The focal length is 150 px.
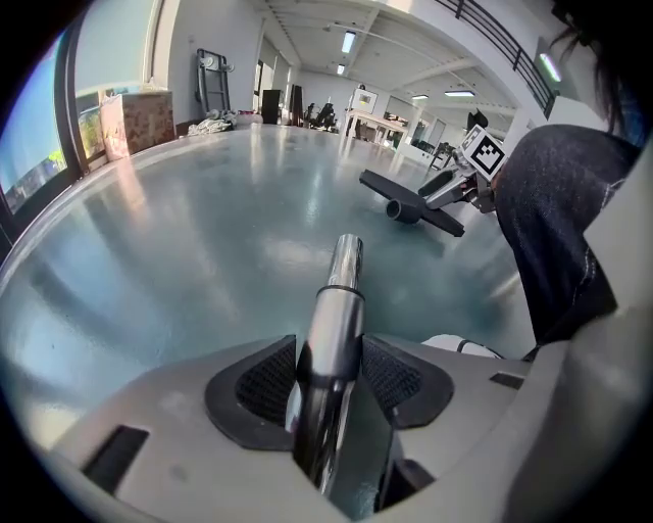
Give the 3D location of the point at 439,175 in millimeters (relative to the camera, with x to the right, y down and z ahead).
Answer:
(252, -197, 286)

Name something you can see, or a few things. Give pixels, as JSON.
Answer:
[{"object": "wand", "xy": [333, 318]}]

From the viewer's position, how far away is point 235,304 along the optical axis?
130 mm

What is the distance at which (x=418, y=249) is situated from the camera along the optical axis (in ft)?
0.859

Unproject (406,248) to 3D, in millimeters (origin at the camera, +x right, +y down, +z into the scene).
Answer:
(133, -20, 254)

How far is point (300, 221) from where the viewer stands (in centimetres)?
23.8

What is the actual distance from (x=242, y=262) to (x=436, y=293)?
0.263 m

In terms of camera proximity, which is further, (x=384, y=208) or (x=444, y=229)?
(x=384, y=208)

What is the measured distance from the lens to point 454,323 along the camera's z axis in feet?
0.558

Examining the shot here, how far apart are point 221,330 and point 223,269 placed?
0.069 meters

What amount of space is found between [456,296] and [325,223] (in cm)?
24.6

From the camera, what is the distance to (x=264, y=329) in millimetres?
122

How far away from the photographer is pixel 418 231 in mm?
311

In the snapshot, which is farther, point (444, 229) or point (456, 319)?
point (444, 229)

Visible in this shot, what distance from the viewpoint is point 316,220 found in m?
0.249

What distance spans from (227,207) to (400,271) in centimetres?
29.4

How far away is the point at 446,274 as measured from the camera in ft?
0.770

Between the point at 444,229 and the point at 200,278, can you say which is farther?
the point at 444,229
